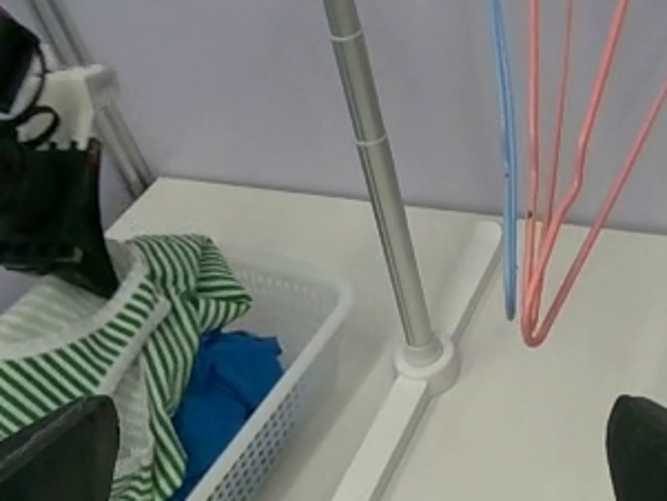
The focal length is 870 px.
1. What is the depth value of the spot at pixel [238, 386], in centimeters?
71.9
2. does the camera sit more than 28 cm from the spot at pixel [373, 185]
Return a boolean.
True
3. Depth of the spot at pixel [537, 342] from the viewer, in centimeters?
74.5
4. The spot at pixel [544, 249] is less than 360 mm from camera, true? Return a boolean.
False
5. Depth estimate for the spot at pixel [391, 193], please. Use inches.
25.4
